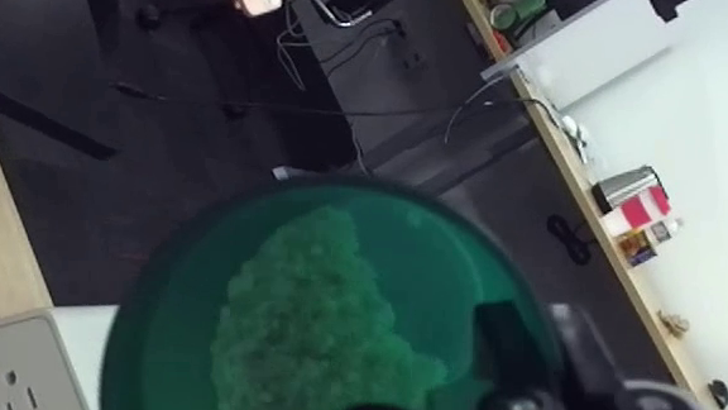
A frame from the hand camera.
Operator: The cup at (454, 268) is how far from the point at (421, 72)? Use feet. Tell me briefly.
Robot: Just about 12.5 ft.
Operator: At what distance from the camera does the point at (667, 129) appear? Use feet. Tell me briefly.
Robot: 11.4 ft.
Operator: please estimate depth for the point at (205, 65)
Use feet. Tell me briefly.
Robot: It's 10.6 ft away.
